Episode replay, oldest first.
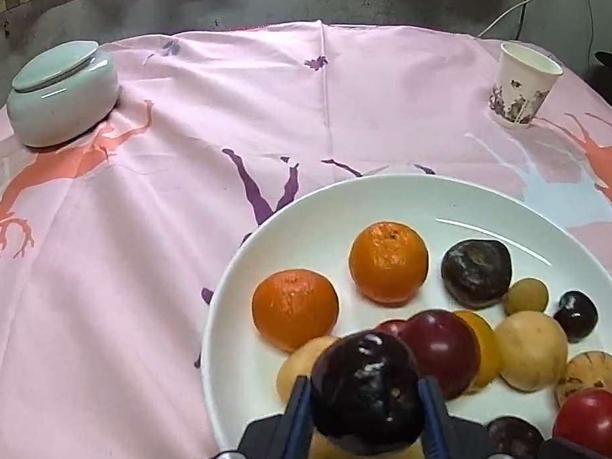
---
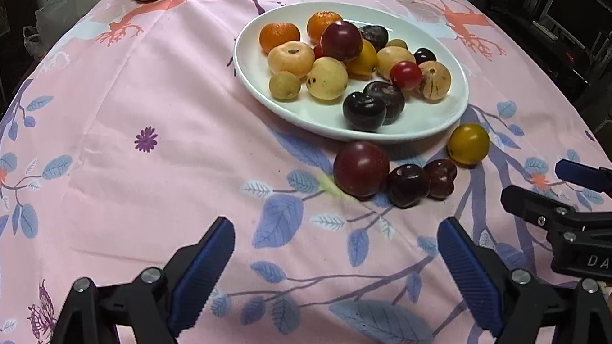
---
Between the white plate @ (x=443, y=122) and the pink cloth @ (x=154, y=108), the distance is 275 mm.
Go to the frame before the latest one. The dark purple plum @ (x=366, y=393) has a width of 30 mm.
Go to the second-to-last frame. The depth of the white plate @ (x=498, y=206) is 280 mm.
